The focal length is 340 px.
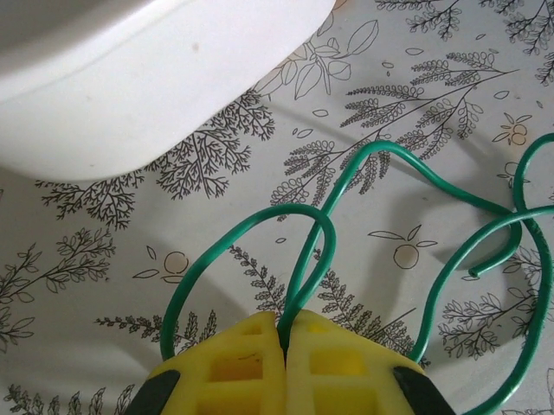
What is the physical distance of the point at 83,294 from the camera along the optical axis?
101mm

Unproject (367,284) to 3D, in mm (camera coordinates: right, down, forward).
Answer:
(27, 24, 105)

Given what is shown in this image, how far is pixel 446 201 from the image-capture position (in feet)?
0.374

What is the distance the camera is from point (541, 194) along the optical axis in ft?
0.380

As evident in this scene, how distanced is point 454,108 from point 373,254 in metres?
0.065

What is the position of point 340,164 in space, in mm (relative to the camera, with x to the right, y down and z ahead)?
(21, -15, 116)

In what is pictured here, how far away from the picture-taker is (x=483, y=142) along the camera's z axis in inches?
4.76

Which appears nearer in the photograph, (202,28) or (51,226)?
(202,28)

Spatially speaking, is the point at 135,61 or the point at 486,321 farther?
the point at 486,321

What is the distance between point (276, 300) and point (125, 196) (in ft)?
0.195

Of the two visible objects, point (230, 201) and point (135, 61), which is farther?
point (230, 201)

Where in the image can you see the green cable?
(297, 290)

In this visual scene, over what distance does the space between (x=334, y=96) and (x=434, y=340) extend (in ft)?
0.290

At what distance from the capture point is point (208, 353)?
7.0cm

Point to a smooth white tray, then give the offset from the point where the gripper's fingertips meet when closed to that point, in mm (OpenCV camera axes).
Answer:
(130, 79), offset (-32, -61, -25)

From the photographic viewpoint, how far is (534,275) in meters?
0.108

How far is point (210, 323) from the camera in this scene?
0.100m

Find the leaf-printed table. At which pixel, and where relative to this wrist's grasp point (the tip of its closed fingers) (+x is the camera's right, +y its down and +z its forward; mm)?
[104,260], offset (-57, -18, 11)

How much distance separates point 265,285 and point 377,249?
38 mm

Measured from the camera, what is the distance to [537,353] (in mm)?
101
